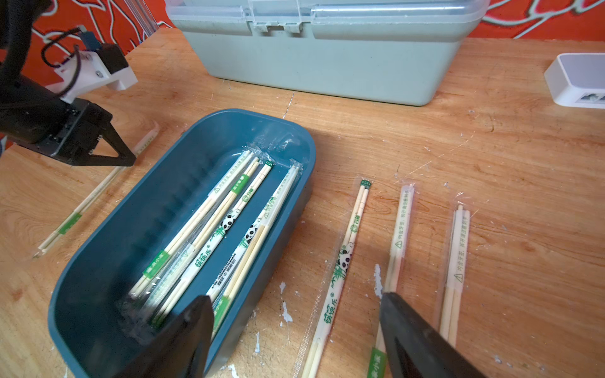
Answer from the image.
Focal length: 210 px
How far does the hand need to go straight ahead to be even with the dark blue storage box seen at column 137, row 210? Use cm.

12.8 cm forward.

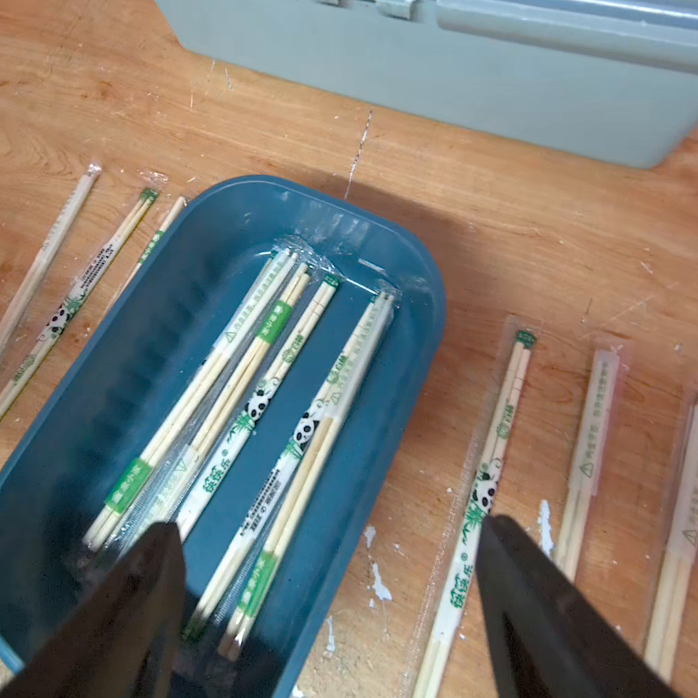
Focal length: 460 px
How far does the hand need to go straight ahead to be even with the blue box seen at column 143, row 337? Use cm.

17.2 cm forward.

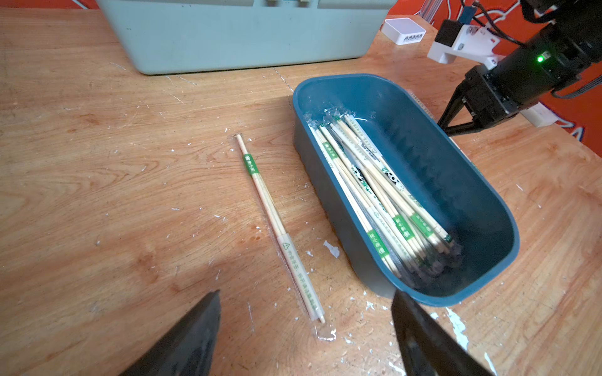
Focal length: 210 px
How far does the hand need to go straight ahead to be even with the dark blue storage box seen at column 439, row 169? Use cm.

17.4 cm forward.

